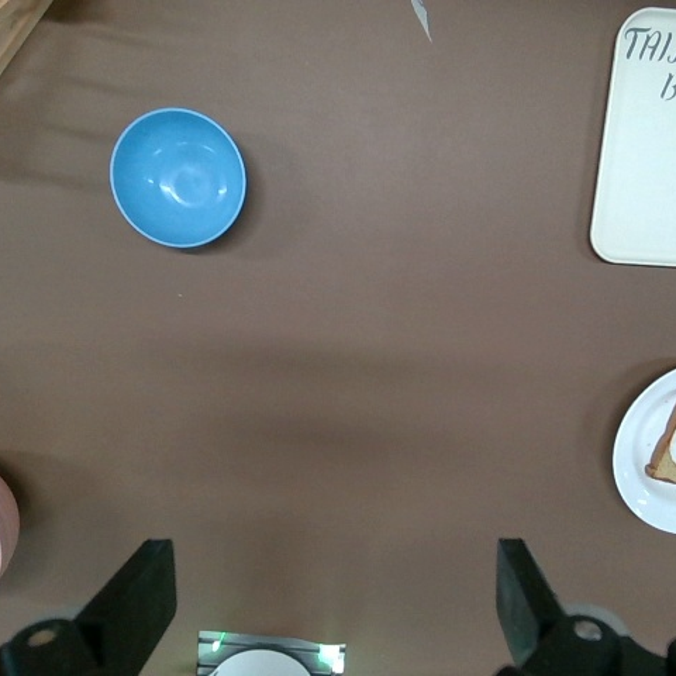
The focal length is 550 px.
**73 millimeters of clearance, enough for the blue bowl? (Y/N)**
N

